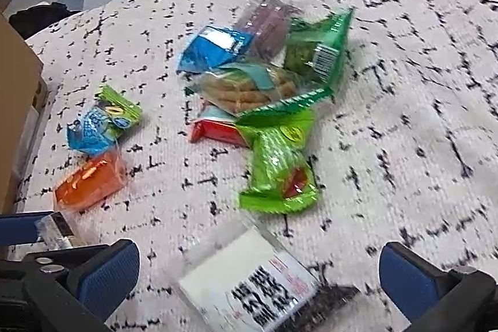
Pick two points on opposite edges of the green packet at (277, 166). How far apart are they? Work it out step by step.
True size ≈ 5.4 cm
Endpoints: (274, 112), (280, 213)
Size in pixels = √((280 - 274)² + (213 - 112)²) = 101 px
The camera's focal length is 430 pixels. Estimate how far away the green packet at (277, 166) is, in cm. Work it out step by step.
Depth = focal length · true size / size in pixels = 430 · 5.4 / 101 = 23.0 cm
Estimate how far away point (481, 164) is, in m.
0.190
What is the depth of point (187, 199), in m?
0.252
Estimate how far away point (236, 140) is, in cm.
26.5
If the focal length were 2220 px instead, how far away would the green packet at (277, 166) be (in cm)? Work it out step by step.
Depth = focal length · true size / size in pixels = 2220 · 5.4 / 101 = 118.7 cm
